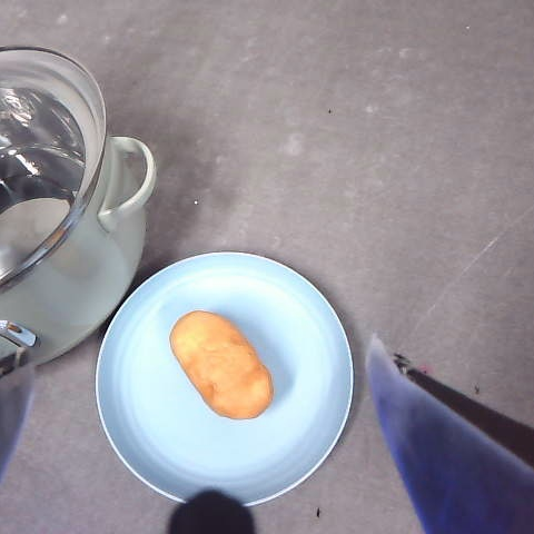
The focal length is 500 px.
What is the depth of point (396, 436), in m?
0.088
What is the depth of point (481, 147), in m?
0.466
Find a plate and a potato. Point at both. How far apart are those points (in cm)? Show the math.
Plate: pixel (184, 450), depth ≈ 38.6 cm
Potato: pixel (220, 362), depth ≈ 35.7 cm
Gap across the image ≈ 7.8 cm
Depth gap = 38.6 − 35.7 = 2.9 cm
Distance = √(gap across the image² + depth gap²) = √(7.8² + 2.9²) = 8.3 cm
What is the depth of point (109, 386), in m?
0.404
